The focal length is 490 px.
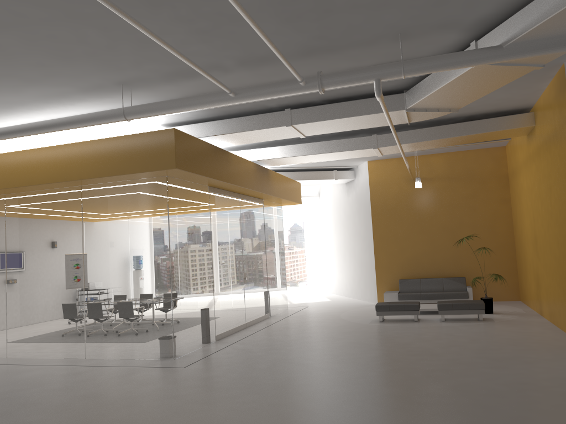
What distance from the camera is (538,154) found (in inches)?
397

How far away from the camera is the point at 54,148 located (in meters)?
9.04

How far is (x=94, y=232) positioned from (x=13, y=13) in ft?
15.8

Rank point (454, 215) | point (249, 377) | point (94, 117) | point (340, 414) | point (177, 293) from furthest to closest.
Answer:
point (454, 215)
point (177, 293)
point (94, 117)
point (249, 377)
point (340, 414)

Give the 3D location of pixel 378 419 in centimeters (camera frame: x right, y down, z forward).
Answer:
(100, 216, 509)

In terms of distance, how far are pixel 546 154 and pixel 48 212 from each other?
383 inches

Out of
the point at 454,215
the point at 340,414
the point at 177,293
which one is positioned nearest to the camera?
the point at 340,414

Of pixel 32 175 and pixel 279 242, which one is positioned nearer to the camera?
pixel 32 175

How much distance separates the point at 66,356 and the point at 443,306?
8.00 metres

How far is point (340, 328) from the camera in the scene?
1096 centimetres

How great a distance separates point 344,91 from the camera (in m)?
8.50

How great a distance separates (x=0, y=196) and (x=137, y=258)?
11.5 ft

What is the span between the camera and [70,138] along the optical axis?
1046cm

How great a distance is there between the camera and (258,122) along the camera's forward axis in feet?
30.3

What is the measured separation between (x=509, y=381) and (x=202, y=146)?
6.32 metres

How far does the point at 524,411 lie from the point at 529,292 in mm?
8302

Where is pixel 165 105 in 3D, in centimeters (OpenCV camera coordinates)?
(-175, -159, 731)

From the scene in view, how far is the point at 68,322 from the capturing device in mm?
9344

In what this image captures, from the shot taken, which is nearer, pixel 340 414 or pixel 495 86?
pixel 340 414

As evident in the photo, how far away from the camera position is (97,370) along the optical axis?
817cm

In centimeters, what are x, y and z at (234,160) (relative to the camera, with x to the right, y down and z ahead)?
(-106, -112, 1072)

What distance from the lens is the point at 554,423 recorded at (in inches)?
186

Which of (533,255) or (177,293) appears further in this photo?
(533,255)
